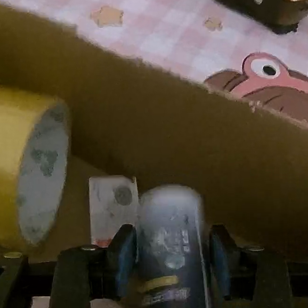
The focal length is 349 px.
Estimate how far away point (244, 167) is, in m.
0.16
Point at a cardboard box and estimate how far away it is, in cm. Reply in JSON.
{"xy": [136, 101], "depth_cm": 16.2}
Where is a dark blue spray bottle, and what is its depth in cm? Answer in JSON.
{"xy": [171, 227], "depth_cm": 12.6}
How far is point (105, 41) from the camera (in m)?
0.32
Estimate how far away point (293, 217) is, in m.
0.17
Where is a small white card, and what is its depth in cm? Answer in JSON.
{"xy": [111, 208], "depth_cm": 20.8}
